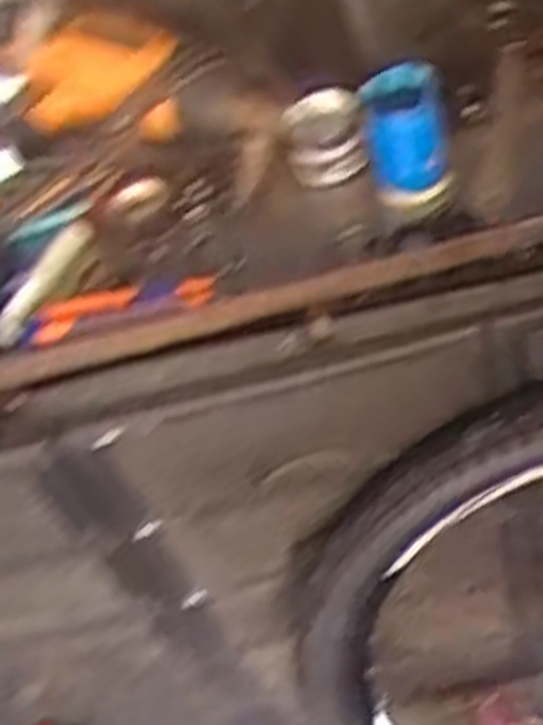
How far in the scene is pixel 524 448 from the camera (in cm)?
87.8

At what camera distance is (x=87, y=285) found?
80.9cm

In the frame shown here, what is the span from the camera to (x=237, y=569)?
109.3 cm

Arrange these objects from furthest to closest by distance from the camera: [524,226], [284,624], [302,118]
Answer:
1. [284,624]
2. [302,118]
3. [524,226]

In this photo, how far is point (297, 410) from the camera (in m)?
0.894

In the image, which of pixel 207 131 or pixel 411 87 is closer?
pixel 411 87

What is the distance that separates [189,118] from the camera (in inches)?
31.64

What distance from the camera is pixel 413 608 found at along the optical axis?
1192 millimetres

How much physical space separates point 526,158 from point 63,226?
1.161 ft

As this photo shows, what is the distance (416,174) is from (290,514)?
0.397m

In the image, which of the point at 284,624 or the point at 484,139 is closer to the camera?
the point at 484,139

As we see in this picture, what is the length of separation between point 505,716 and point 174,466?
705mm

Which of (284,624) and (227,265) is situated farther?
(284,624)

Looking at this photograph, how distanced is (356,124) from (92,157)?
0.651 feet

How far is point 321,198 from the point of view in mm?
806

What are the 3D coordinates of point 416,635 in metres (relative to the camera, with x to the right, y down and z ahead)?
(0.171, 0.319, 1.231)

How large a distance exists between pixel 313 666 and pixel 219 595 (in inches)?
5.20

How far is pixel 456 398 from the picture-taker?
90.9 centimetres

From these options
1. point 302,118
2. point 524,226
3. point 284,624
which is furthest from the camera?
point 284,624

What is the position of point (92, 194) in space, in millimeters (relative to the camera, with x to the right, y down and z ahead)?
(-135, -128, 802)

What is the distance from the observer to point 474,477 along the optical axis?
899 millimetres

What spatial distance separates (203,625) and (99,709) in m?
0.203

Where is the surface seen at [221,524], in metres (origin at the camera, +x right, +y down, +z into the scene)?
(-0.047, 0.154, 1.017)
